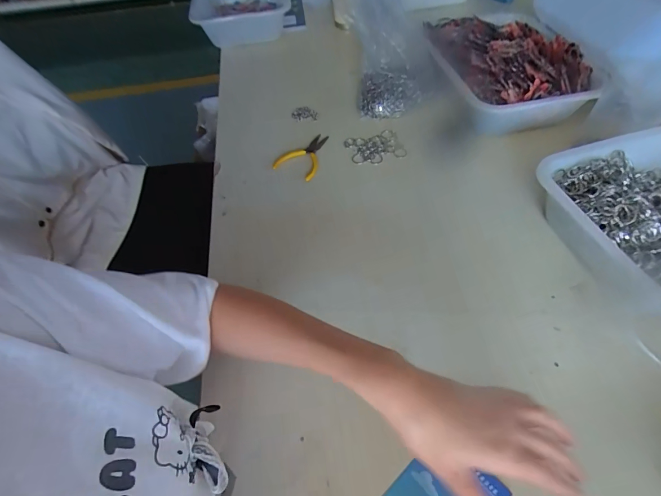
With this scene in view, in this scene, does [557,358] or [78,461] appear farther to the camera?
[557,358]

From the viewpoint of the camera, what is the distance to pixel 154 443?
9.48 inches

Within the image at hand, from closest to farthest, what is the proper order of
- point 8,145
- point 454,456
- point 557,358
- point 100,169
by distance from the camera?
point 454,456 < point 557,358 < point 8,145 < point 100,169

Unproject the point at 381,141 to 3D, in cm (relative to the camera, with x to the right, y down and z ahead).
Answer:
(9.1, -19.1, 61.3)

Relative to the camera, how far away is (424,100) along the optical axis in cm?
63.3

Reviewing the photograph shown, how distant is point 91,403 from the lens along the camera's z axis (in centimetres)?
21.4

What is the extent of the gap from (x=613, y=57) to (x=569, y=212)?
30.2 centimetres

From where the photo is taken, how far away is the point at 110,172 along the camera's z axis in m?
1.033

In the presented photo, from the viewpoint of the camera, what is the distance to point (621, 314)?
1.280 feet

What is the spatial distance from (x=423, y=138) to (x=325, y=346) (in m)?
0.483

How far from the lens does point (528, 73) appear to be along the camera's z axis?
0.557 m

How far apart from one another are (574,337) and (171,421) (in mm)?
436

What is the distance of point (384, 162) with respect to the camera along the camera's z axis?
1.932 ft

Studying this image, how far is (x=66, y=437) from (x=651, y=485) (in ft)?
1.590

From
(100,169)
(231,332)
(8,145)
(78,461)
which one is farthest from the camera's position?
(100,169)

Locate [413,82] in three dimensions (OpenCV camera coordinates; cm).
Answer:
(15.5, -30.9, 63.4)

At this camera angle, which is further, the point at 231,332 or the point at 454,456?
the point at 231,332

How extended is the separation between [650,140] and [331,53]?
616 millimetres

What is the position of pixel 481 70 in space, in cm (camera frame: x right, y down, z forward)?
(25.5, -30.0, 57.5)

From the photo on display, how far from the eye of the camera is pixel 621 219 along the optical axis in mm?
415

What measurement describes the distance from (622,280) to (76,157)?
1.270 metres

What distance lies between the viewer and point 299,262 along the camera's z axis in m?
0.558
